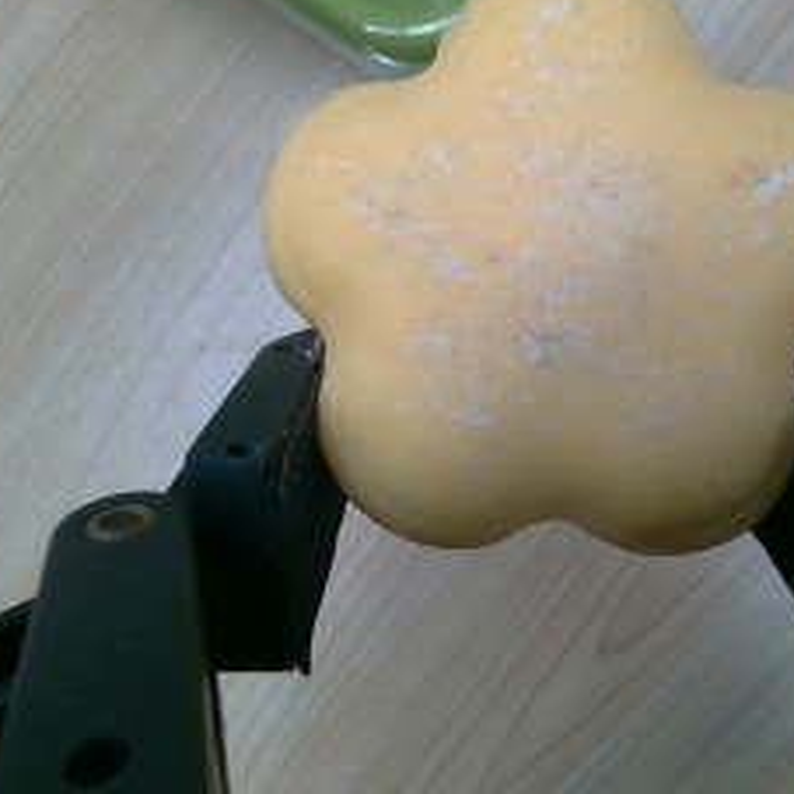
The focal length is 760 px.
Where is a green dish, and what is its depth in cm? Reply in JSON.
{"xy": [376, 1], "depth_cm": 12.0}
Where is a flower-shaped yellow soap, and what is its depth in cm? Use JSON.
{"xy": [571, 222], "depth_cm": 7.0}
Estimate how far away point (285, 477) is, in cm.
7.1
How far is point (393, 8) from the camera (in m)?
0.120
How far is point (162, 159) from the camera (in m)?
0.173
